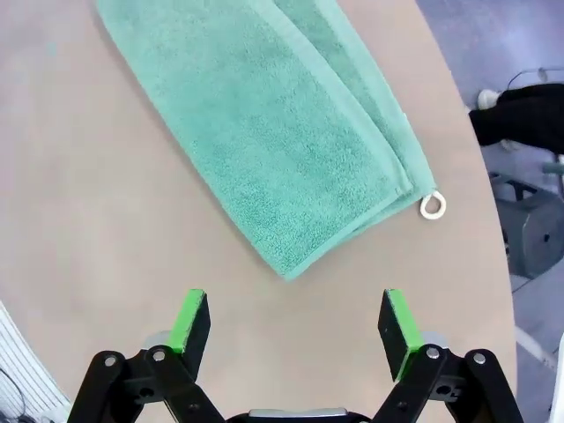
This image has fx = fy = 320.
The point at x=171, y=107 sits 10.3in from the camera.
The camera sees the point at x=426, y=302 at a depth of 12.5in.
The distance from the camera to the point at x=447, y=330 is 12.9in.
